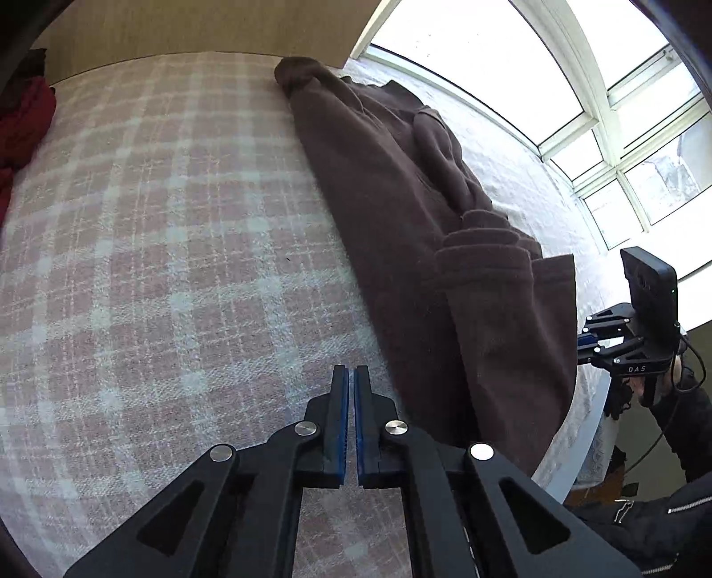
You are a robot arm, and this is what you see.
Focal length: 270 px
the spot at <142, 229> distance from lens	11.3 cm
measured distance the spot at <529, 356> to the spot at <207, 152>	23.7 cm
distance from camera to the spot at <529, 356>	12.6 cm
